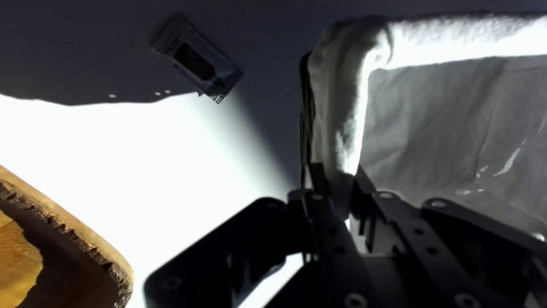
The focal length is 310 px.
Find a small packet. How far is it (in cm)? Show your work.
Location: (200, 62)
Opposite edges: (162, 29), (230, 90)
Size in pixels = sqrt((230 - 162)^2 + (90 - 29)^2) = 91 px
True size: about 7.6 cm
Depth = focal length * true size / size in pixels = 310 * 7.6 / 91 = 25.9 cm
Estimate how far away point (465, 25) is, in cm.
14.1
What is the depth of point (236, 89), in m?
0.300
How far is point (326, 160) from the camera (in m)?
0.152
